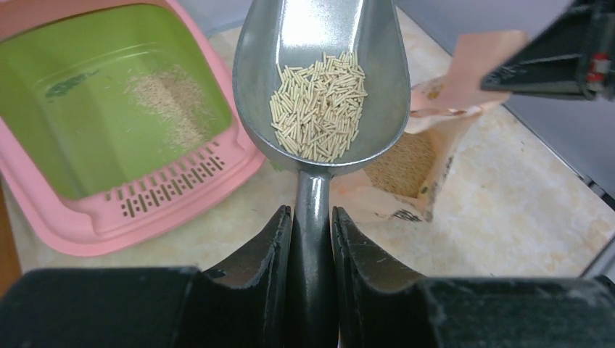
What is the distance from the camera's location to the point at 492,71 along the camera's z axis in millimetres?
296

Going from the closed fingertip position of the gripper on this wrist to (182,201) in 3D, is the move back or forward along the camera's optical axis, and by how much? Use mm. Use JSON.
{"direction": "forward", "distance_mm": 202}

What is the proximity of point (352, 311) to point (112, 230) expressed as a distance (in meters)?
0.33

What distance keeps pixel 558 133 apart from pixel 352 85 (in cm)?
65.5

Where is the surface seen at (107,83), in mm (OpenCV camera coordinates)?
(-334, -147, 506)

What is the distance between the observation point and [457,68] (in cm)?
32.6

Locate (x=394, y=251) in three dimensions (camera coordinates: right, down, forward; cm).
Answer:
(11.9, 11.3, 45.8)

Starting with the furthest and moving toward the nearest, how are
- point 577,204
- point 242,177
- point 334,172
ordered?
point 577,204
point 242,177
point 334,172

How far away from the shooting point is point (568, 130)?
0.62 metres

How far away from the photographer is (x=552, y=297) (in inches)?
1.26

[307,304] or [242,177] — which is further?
[242,177]

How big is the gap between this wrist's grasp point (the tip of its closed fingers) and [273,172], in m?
0.34

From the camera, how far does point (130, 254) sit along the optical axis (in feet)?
1.33

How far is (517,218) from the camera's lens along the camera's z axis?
51.3cm

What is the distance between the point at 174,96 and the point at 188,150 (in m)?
0.11

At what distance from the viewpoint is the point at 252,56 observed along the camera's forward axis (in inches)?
6.03

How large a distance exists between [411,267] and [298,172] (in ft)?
1.23

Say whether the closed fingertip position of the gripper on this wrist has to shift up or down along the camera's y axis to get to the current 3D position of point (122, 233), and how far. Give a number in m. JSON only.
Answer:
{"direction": "down", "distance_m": 0.043}

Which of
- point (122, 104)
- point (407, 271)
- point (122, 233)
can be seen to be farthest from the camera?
point (122, 104)

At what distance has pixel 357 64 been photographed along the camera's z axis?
174mm

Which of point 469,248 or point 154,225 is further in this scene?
point 469,248

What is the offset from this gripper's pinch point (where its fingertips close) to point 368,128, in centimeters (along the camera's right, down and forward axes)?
(2.8, -4.2, 0.9)

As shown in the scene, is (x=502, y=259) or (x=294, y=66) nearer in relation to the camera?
(x=294, y=66)

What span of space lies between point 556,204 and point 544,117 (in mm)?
192

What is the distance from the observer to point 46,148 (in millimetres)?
427

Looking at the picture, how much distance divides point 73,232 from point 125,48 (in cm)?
35.4

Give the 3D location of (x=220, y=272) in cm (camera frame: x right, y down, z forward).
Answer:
(-2.2, 2.4, 7.5)
